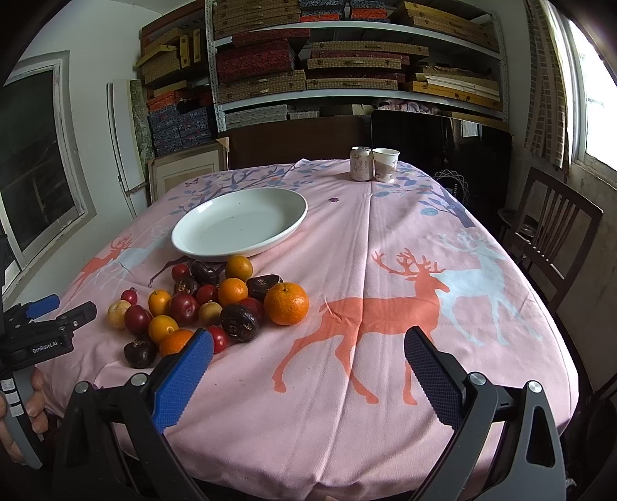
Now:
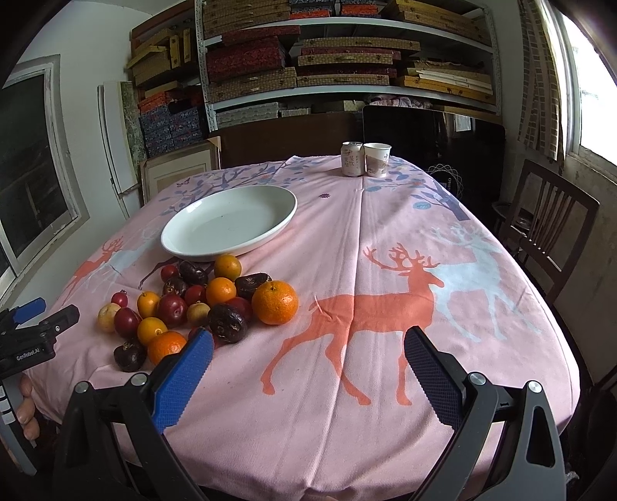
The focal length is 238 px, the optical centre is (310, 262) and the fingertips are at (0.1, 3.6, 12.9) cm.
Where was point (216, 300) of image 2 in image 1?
[228, 300]
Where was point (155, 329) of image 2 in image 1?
[167, 327]
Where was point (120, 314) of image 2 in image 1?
[131, 311]
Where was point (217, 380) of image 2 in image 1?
[229, 378]
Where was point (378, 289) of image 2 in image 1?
[386, 293]
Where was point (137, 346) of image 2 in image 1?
[148, 343]
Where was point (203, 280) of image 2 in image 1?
[214, 280]
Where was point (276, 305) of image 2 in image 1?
[289, 306]
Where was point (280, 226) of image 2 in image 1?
[291, 228]
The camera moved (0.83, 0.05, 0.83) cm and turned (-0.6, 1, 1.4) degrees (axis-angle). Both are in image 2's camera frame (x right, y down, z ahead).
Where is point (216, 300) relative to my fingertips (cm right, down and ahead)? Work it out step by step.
Same point in image 1: (228, 300)
Lens distortion: small
With the camera's turn undone = (228, 300) rotated by (0.6, -1, -1.4) degrees = (224, 300)
Parallax in x = 224 - 216 = 8 px, too small to triangulate
Depth by eye ~ 25.1 cm
Right of the camera ~ -10.6 cm
Down from the camera ~ 4.2 cm
Offset = (right, down, depth) - fingertips = (-10.6, 4.2, 25.1) - (0.1, 3.6, 12.9) = (-10.7, 0.6, 12.2) cm
Is that point where the fingertips would close? no
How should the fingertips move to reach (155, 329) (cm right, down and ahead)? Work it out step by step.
Same point in image 1: (167, 327)
Lens distortion: too large to triangulate
Depth by eye ~ 20.8 cm
Right of the camera ~ -16.5 cm
Down from the camera ~ 7.2 cm
Offset = (right, down, depth) - fingertips = (-16.5, 7.2, 20.8) - (0.1, 3.6, 12.9) = (-16.6, 3.6, 7.9) cm
Is that point where the fingertips would close? no
